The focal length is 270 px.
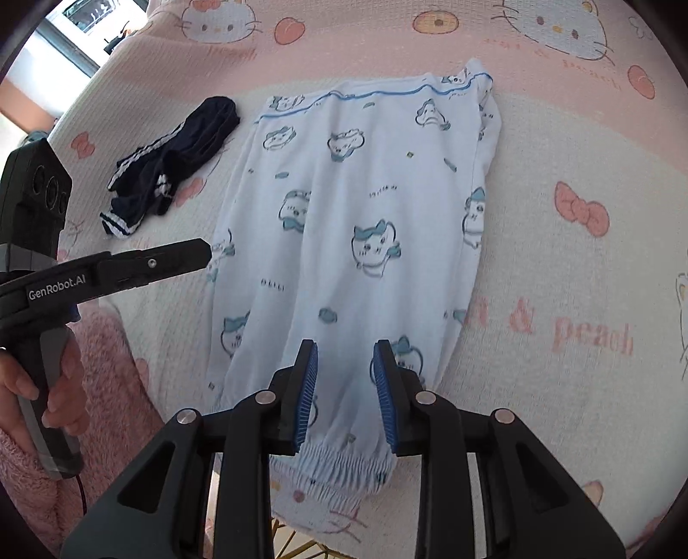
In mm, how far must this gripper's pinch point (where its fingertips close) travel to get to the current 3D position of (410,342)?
43

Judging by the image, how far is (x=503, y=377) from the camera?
5.45 inches

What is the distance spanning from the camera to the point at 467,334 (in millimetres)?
154

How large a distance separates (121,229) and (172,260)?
307mm

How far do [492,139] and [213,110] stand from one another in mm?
362

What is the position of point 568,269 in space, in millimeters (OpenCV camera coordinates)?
(157, -11, 136)

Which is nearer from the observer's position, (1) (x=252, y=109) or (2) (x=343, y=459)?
(2) (x=343, y=459)

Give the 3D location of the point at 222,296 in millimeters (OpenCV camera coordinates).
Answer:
(-100, 9, 199)

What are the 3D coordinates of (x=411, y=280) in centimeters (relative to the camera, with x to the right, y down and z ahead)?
(4.1, -0.3, 16.0)

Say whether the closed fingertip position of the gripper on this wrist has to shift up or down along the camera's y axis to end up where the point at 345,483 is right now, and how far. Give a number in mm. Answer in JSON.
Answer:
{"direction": "down", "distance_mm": 97}

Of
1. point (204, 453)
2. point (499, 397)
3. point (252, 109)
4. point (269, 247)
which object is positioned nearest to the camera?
point (204, 453)

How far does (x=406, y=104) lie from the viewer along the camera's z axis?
203mm

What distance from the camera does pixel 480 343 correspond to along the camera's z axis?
0.490 ft

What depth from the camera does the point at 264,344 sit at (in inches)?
6.96

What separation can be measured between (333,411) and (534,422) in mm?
134

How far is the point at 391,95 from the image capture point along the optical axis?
0.696 ft

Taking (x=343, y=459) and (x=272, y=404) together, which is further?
(x=343, y=459)

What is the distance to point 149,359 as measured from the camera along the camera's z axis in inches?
8.86

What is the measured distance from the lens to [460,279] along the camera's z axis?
156 mm

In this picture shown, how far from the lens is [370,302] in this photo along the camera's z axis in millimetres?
165

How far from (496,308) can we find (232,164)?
286 millimetres

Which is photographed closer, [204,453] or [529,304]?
[204,453]

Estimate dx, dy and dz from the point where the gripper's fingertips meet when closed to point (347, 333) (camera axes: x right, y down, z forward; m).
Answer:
(0.001, -0.007, 0.034)

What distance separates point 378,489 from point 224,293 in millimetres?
186

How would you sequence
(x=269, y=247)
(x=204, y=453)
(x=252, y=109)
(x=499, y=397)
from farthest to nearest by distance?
(x=252, y=109) > (x=269, y=247) > (x=499, y=397) > (x=204, y=453)

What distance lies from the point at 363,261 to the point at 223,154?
0.770 feet

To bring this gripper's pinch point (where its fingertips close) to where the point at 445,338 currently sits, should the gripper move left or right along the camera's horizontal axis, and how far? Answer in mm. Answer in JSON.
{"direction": "right", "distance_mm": 60}
